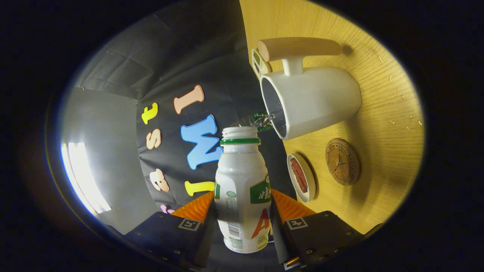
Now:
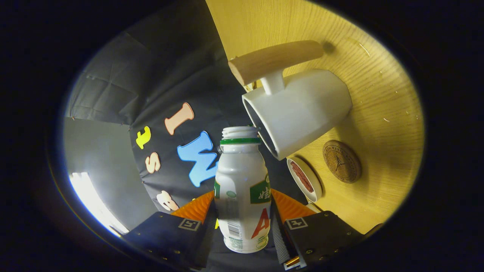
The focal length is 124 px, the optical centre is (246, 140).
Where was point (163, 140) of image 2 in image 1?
[169, 118]
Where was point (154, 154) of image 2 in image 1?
[157, 130]
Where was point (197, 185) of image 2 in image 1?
[193, 167]
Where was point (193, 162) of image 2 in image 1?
[194, 144]
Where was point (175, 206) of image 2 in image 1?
[166, 186]
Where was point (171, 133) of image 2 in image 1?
[178, 112]
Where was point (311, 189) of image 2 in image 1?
[304, 189]
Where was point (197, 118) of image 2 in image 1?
[206, 101]
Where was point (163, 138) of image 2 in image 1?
[169, 116]
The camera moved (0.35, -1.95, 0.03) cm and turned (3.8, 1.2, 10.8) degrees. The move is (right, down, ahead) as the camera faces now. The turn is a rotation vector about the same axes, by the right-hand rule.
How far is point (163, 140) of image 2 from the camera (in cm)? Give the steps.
In image 1: (169, 118)
Lens distortion: too large to triangulate
Estimated depth ≈ 84.7 cm
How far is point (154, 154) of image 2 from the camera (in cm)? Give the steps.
In image 1: (157, 130)
Lens distortion: too large to triangulate
Estimated depth ≈ 85.1 cm
